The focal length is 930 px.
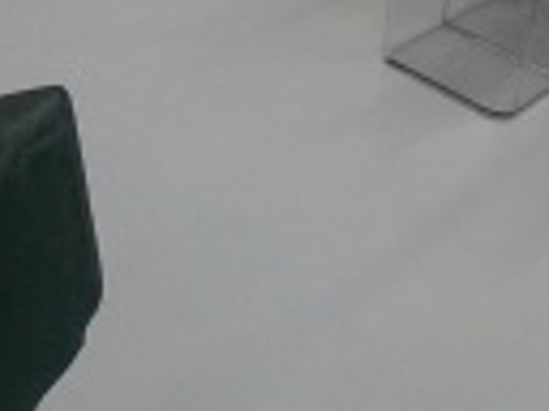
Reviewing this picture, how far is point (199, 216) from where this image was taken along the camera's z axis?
0.281 m

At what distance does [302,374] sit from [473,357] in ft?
0.146

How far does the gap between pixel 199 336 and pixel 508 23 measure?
5.88 inches

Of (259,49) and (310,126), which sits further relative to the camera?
(259,49)

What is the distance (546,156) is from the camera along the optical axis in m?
0.309

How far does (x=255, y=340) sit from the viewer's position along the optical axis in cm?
24.4

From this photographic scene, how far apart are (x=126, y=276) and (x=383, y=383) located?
0.075m

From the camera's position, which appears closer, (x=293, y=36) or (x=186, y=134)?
(x=186, y=134)

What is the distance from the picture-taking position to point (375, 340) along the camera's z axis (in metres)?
0.244

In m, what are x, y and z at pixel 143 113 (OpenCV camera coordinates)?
(-0.041, -0.030, 0.321)

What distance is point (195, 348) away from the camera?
242mm

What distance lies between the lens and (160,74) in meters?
0.339

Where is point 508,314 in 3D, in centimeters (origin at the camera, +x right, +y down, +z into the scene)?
(6.4, 3.0, 25.2)

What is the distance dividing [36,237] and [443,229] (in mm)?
210

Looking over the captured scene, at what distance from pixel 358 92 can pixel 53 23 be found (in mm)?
114

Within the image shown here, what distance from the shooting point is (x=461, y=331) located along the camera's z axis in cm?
24.7

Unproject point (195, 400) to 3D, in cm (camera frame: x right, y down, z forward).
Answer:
(-1.7, 4.5, 22.9)

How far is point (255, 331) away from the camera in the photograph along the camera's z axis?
0.247m

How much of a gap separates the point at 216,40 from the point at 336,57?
4.5 centimetres

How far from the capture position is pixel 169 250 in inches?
10.63
